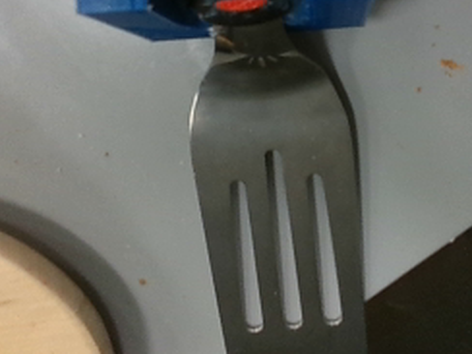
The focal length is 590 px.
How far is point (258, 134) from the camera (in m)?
0.15
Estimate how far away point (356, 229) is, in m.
0.16
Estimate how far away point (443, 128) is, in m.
0.16
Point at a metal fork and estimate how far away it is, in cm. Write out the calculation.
Pixel: (273, 147)
Edge pixels: (200, 203), (355, 181)
Size in pixels = sqrt((355 - 200)^2 + (203 - 181)^2) = 157 px
Real size: about 4.2 cm
Depth = focal length * real size / size in pixels = 590 * 4.2 / 157 = 15.8 cm
